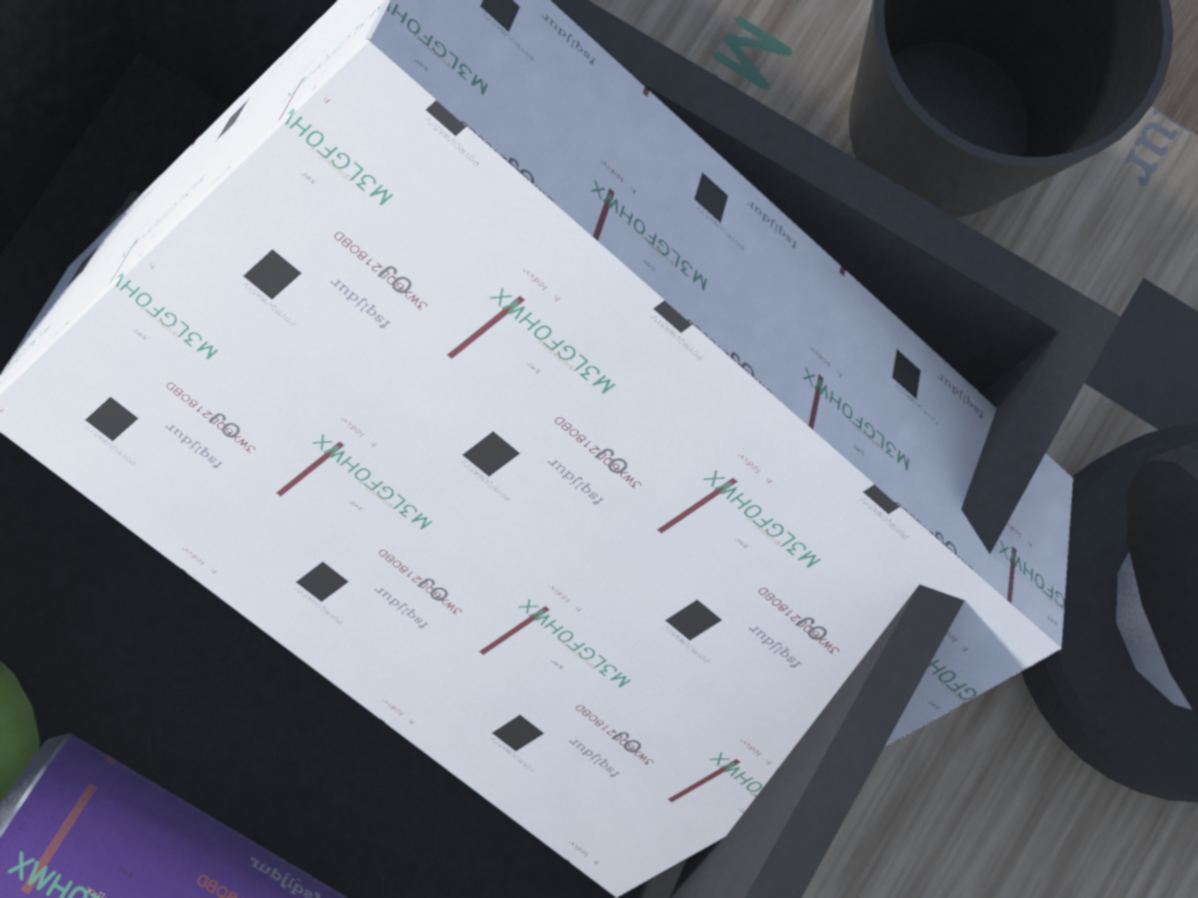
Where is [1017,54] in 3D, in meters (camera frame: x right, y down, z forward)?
(0.141, -0.133, 0.798)

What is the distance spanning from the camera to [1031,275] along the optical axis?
569 millimetres

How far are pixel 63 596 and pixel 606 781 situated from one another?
0.711 feet

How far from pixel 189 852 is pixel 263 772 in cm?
11.8

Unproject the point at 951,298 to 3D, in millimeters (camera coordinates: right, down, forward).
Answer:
(87, -37, 586)

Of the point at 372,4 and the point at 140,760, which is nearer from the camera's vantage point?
the point at 372,4

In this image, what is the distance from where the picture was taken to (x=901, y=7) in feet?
2.523

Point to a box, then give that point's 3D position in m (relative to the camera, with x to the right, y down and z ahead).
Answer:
[529,426], at (-0.016, -0.005, 0.544)

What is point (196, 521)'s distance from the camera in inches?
23.04

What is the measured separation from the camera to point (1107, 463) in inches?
29.82

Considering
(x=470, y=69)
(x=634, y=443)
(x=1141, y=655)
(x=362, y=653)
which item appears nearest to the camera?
(x=470, y=69)

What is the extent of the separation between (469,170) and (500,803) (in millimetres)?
200

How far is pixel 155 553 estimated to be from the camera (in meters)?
0.750

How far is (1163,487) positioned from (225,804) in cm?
30.4

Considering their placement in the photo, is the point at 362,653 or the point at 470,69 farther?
the point at 362,653

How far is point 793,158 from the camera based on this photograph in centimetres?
56.8

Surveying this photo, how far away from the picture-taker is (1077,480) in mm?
759

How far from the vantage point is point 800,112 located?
80.4cm
